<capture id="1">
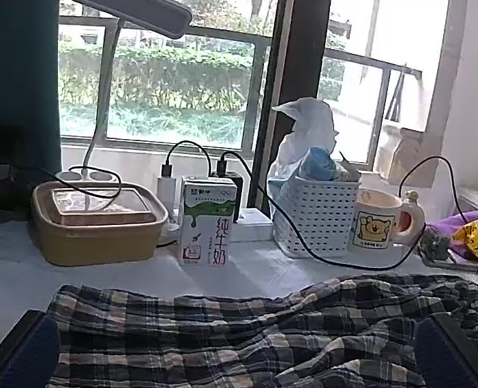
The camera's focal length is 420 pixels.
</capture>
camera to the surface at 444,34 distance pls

About 2.02 meters

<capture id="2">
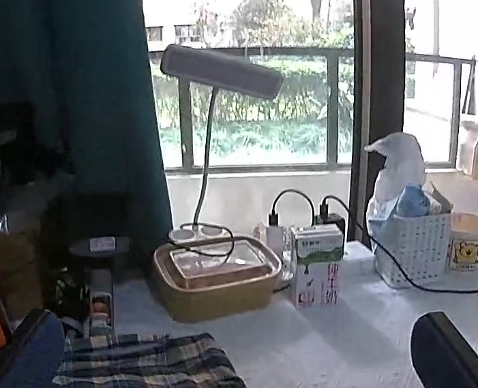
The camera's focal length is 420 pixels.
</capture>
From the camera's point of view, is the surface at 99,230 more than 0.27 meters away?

Yes

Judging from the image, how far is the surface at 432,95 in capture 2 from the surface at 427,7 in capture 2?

About 0.51 meters

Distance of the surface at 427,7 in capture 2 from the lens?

About 2.02 meters

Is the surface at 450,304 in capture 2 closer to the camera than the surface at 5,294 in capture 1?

No

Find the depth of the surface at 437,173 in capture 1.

About 2.28 meters

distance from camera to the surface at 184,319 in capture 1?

About 0.39 meters

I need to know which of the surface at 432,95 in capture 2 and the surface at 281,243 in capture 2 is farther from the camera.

The surface at 432,95 in capture 2

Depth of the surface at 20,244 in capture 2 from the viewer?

About 0.45 meters

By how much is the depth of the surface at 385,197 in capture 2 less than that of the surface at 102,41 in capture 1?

1.25 meters

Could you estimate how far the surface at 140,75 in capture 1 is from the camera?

About 2.00 meters

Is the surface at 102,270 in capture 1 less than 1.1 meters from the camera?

Yes

